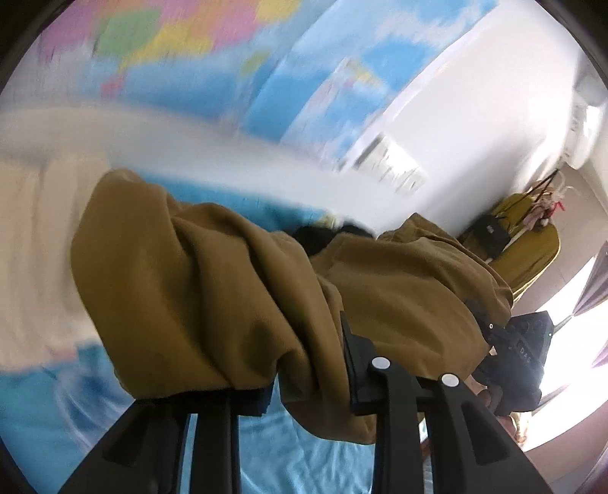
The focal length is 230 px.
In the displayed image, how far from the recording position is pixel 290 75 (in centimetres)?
27.0

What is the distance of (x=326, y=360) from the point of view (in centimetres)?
7.4

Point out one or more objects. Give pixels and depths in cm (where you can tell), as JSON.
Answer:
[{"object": "large mustard-brown garment", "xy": [213, 281], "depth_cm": 6.4}, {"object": "bright window", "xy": [566, 364]}, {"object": "blue sheet", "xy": [311, 456], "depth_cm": 23.7}, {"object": "yellow chair", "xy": [531, 243]}, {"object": "black bag", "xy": [490, 232], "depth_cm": 87.2}]

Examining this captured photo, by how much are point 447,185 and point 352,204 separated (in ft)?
1.191

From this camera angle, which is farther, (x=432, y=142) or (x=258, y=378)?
(x=432, y=142)

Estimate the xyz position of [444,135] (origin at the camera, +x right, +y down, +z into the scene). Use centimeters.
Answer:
(35.2, -30.8, 45.0)

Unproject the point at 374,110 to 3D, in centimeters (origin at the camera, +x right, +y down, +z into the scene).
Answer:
(13.1, -27.7, 36.0)

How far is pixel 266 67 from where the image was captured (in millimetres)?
247

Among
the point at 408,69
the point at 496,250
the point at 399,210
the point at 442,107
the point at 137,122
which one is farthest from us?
the point at 496,250

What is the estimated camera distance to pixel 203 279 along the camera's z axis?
6.4 cm

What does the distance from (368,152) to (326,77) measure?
0.199 meters

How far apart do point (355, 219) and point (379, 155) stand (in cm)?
20.9

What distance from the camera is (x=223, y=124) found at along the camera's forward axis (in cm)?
30.5

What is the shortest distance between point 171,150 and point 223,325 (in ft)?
1.173

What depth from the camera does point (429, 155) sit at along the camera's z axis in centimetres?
50.2

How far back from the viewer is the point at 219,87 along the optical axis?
251 mm

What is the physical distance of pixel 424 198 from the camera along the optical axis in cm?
65.6

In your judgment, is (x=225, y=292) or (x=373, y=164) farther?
(x=373, y=164)
